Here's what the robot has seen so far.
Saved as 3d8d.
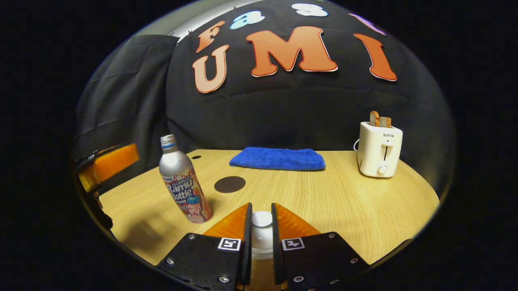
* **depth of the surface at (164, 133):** 837 mm
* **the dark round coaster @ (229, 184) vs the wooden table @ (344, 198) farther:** The dark round coaster
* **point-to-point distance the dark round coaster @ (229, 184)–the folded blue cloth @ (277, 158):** 210 mm
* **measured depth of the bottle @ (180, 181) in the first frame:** 165 mm
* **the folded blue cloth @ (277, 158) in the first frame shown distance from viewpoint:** 481 mm
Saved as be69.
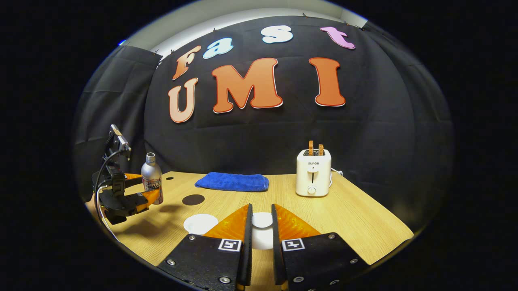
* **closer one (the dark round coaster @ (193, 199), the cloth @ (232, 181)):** The dark round coaster
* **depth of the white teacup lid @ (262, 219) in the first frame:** 117 mm
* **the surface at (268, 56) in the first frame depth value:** 437 mm
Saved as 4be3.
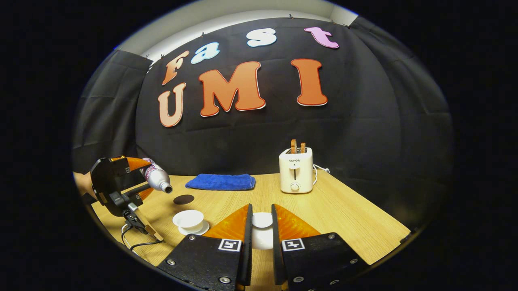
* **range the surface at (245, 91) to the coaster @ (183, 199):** 637 mm
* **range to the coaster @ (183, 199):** 432 mm
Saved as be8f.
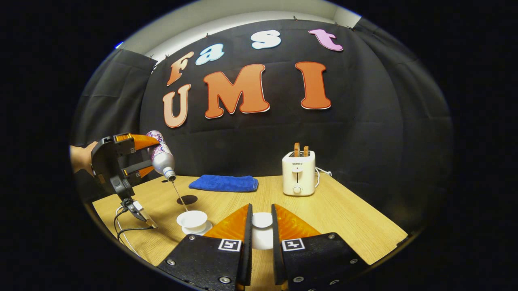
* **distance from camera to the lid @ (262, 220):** 118 mm
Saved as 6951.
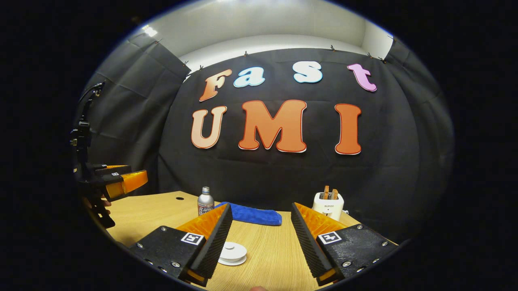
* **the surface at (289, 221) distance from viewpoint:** 509 mm
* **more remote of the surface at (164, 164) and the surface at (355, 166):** The surface at (164, 164)
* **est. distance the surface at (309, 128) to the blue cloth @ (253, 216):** 559 mm
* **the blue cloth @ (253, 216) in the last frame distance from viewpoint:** 532 mm
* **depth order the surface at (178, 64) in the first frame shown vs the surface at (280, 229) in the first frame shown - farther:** The surface at (178, 64) in the first frame shown
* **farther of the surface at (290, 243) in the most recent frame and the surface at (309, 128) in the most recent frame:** The surface at (309, 128) in the most recent frame
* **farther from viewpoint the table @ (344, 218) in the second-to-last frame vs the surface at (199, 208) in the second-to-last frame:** The surface at (199, 208) in the second-to-last frame
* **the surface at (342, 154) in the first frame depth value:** 466 mm
